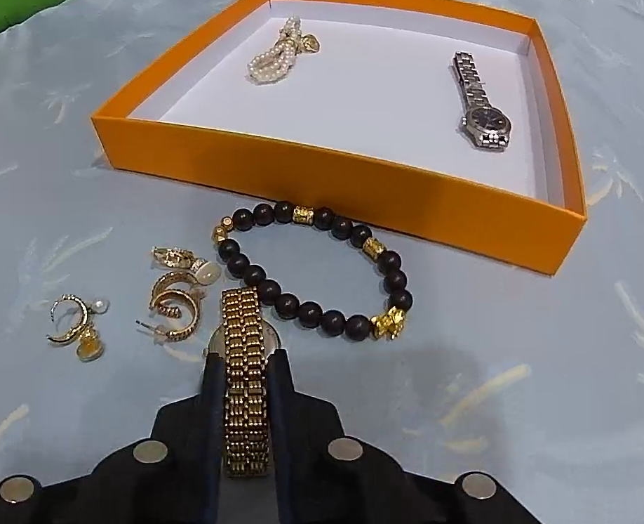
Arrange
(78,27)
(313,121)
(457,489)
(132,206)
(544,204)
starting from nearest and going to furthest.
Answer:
(457,489) → (544,204) → (132,206) → (313,121) → (78,27)

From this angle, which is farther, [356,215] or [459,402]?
[356,215]

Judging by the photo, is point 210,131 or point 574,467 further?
point 210,131

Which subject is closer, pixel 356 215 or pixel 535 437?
pixel 535 437

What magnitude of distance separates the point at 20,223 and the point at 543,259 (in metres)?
0.228

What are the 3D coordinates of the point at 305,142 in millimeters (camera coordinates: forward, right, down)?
(201, -7, -56)

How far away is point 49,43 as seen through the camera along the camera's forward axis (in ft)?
1.083

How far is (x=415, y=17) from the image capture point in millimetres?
273

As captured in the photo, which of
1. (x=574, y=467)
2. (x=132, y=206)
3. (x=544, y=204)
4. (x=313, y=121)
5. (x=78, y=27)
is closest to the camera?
(x=574, y=467)

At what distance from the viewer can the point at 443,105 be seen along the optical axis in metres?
0.221

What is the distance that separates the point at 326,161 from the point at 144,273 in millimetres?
79

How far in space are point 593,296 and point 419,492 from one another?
11.7 centimetres

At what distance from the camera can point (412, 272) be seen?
154 millimetres

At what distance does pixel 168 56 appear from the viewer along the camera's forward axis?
210 millimetres

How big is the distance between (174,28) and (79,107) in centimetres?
12.3

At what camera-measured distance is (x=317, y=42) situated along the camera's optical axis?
264 mm

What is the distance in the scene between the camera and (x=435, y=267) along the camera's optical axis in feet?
0.508

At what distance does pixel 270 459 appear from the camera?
0.109m

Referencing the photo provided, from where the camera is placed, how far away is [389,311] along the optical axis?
0.456 ft

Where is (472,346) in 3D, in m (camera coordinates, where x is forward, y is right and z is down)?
(0.135, 0.050, 0.027)

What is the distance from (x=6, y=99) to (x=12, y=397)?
10.66 inches

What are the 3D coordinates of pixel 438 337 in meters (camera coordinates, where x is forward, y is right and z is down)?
(0.137, 0.039, 0.024)

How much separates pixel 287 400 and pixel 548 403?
0.086 m
